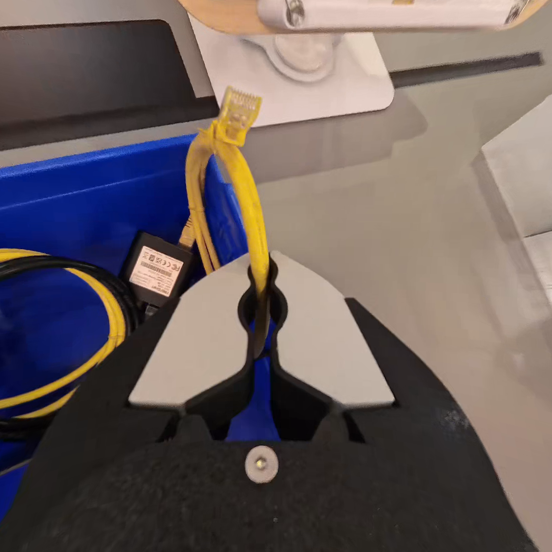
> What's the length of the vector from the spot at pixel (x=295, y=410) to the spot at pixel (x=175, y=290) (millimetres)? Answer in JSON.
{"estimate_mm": 157}
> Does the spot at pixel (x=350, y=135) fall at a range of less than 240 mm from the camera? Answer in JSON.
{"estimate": false}
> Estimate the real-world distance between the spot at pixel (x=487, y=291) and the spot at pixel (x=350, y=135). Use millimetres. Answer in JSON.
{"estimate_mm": 252}
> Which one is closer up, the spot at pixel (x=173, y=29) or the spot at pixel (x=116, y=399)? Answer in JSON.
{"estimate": "spot at pixel (x=116, y=399)"}
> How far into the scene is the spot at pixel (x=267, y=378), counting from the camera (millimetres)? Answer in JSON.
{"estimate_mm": 211}
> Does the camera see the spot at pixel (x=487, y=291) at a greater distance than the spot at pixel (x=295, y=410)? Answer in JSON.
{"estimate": true}
